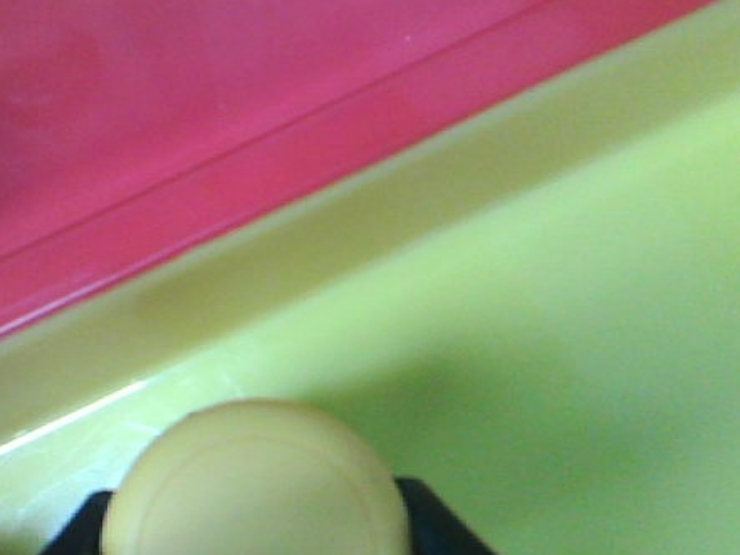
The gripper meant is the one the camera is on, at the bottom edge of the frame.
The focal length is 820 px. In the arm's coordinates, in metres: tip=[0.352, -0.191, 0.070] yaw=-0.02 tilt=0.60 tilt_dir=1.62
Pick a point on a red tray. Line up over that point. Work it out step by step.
Red tray: pixel (138, 61)
Where the gripper would land: (269, 552)
Gap right in the picture: about -0.029 m
Gap up in the picture: about 0.108 m
Picture right, in the arm's axes = (cos(yaw), sin(yaw)) = (cos(-0.02), sin(-0.02)) = (1.000, -0.020)
Picture up, in the arm's axes = (-sin(yaw), cos(yaw)) = (0.020, 1.000)
Move = gap right * picture right + gap up * picture up = -0.029 * (1.000, -0.020) + 0.108 * (0.020, 1.000) = (-0.027, 0.109) m
New position = tip + move = (0.352, -0.191) + (-0.027, 0.109) = (0.325, -0.082) m
Distance to move = sqrt((-0.027)^2 + 0.109^2) = 0.112 m
Already lined up (within 0.02 m)? 0.112 >= 0.02, so no
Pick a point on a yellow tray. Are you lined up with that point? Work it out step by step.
Yellow tray: pixel (556, 279)
Where the gripper would land: (269, 552)
Gap right in the picture: about 0.061 m
Gap up in the picture: about 0.053 m
Picture right, in the arm's axes = (cos(yaw), sin(yaw)) = (cos(-0.02), sin(-0.02)) = (1.000, -0.020)
Picture up, in the arm's axes = (-sin(yaw), cos(yaw)) = (0.020, 1.000)
Move = gap right * picture right + gap up * picture up = 0.061 * (1.000, -0.020) + 0.053 * (0.020, 1.000) = (0.062, 0.052) m
New position = tip + move = (0.352, -0.191) + (0.062, 0.052) = (0.414, -0.139) m
Distance to move = sqrt(0.062^2 + 0.052^2) = 0.081 m
Lined up (within 0.02 m)? 0.081 >= 0.02, so no
